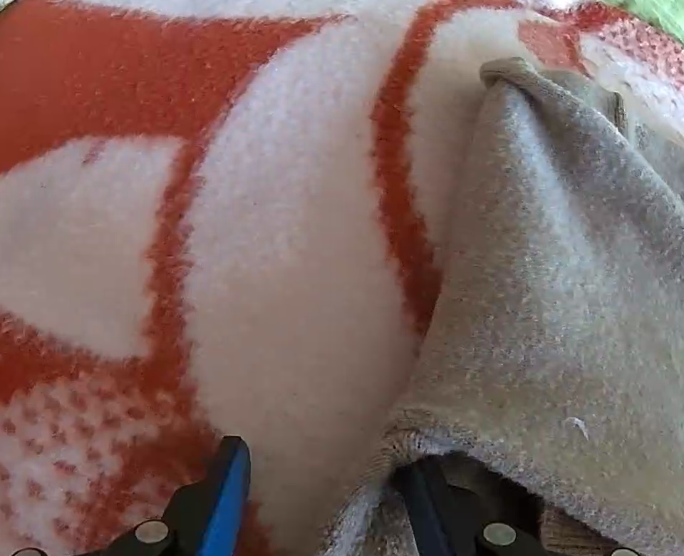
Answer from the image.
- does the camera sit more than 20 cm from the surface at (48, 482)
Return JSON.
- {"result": false}
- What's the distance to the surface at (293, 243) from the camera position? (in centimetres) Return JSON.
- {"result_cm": 16.9}
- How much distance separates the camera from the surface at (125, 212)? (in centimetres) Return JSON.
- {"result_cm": 16.4}
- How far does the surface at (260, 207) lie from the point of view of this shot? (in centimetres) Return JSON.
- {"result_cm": 17.4}
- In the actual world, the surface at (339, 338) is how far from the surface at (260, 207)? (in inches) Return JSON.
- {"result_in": 2.5}
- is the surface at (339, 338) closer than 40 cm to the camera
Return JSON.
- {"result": true}
